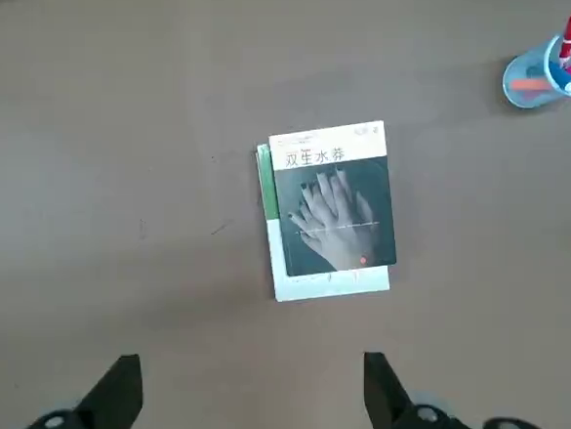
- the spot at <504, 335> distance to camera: 627 mm.
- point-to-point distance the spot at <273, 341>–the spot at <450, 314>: 296 mm.
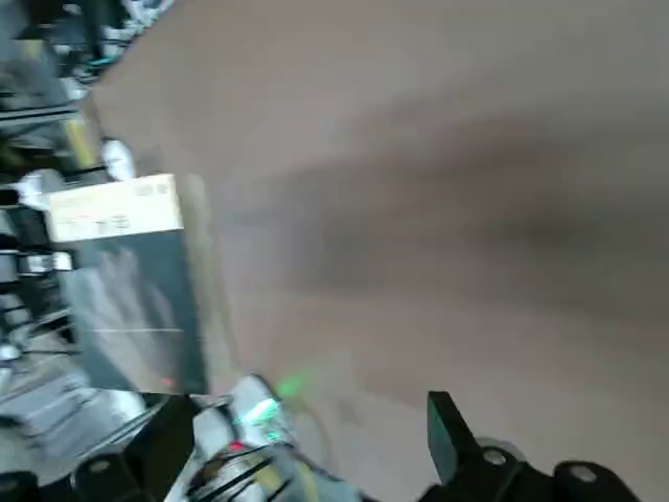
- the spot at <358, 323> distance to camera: 793 mm.
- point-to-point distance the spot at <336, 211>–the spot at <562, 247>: 371 mm.
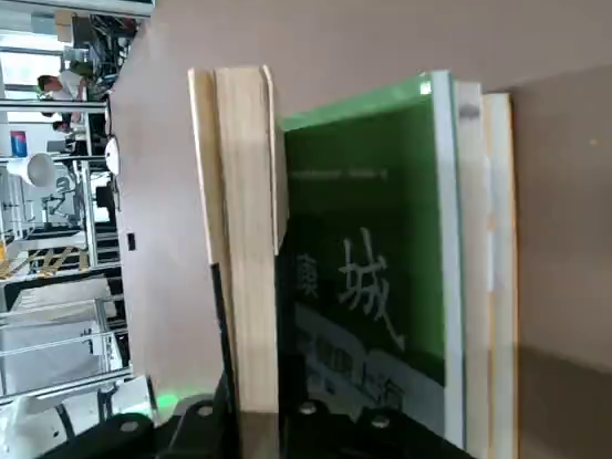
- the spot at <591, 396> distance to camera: 155 mm.
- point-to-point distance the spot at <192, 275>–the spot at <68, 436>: 818 mm.
